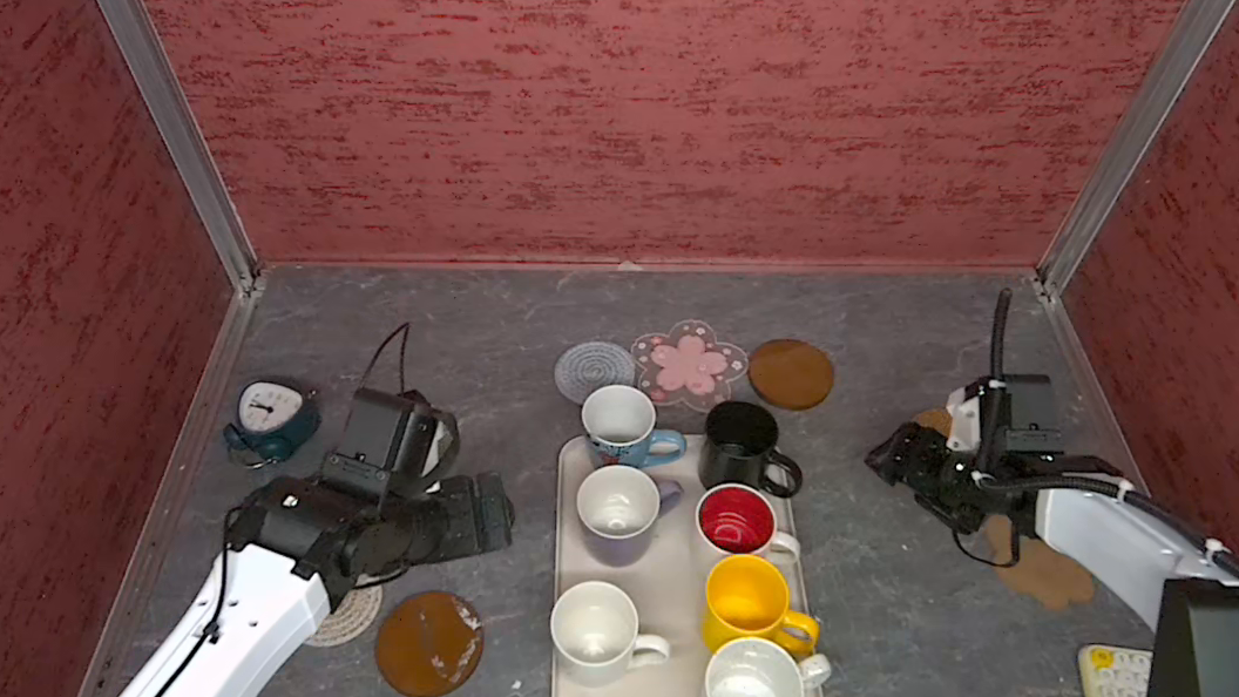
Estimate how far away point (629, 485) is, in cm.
93.3
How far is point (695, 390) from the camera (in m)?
1.106
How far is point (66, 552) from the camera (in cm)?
88.3
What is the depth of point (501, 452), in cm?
104.9
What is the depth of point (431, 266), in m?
1.271
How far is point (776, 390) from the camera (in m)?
1.099
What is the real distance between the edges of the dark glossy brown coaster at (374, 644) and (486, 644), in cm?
11.9
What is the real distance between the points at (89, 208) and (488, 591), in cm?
60.0
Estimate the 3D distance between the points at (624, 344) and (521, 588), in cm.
36.2
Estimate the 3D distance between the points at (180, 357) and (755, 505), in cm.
76.8
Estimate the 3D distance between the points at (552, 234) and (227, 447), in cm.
51.6
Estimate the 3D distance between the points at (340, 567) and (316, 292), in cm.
75.9
